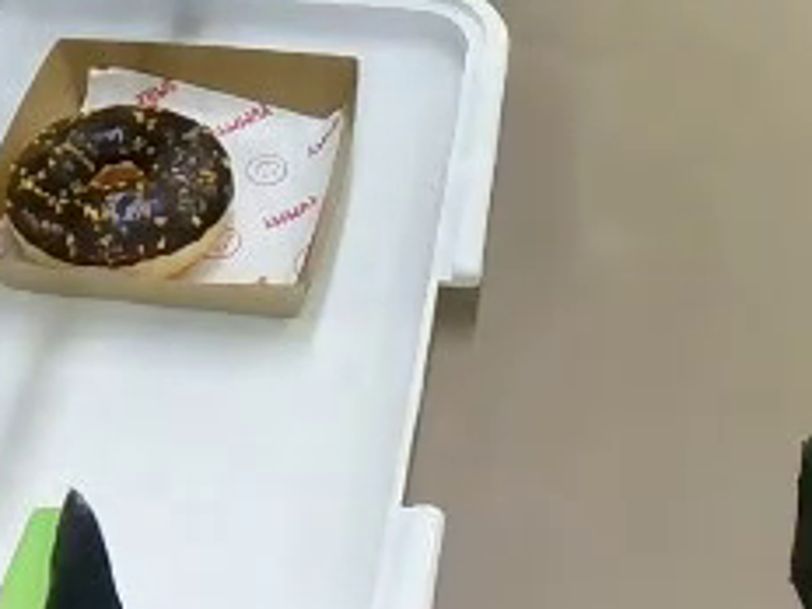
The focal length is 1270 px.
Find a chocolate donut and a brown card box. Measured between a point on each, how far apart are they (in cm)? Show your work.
Chocolate donut: pixel (124, 187), depth ~ 51.1 cm
Brown card box: pixel (295, 82), depth ~ 56.1 cm
Offset in the image plane ~ 8.1 cm
Depth offset = 56.1 - 51.1 = 5.0 cm
Straight-line distance = sqrt(offset in the image plane**2 + depth offset**2) = sqrt(8.1**2 + 5.0**2) = 9.5 cm
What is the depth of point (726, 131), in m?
0.560
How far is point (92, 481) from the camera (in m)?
0.439
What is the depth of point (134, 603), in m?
0.405
